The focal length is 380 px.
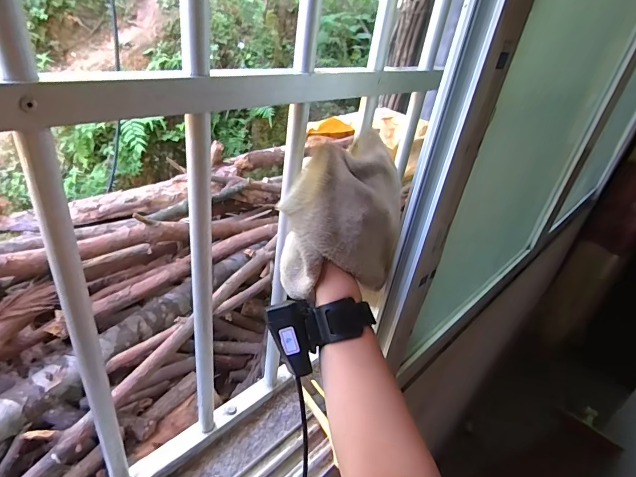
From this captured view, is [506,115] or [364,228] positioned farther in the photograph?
[506,115]

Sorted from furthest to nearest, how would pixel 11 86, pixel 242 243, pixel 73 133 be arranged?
pixel 73 133, pixel 242 243, pixel 11 86

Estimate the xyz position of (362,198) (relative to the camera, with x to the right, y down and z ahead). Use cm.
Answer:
(4.0, -3.7, 35.1)

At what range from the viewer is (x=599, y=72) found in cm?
69.5

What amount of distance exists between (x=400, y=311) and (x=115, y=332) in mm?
658

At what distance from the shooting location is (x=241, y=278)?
0.849 meters

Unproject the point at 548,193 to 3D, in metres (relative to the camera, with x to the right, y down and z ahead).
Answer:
(0.486, -0.096, 0.811)

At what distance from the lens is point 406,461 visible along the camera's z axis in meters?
0.312

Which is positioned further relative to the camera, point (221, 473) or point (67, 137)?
point (67, 137)

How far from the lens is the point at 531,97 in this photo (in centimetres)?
80.3

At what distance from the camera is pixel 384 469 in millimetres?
313

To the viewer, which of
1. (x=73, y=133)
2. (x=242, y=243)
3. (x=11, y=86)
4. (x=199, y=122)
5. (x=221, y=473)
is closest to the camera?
(x=11, y=86)

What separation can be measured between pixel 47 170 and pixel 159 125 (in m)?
2.644

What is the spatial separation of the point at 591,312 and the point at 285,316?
1.465 m

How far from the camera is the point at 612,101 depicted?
72.0 cm

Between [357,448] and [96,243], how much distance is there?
691 millimetres

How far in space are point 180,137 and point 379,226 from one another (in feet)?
8.794

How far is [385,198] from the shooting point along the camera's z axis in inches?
14.87

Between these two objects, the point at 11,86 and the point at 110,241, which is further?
the point at 110,241

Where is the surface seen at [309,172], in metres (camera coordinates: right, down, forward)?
(-0.008, -0.061, 0.356)

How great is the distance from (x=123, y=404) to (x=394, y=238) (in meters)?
0.835

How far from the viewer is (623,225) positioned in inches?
51.28

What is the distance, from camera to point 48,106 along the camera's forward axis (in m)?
0.217
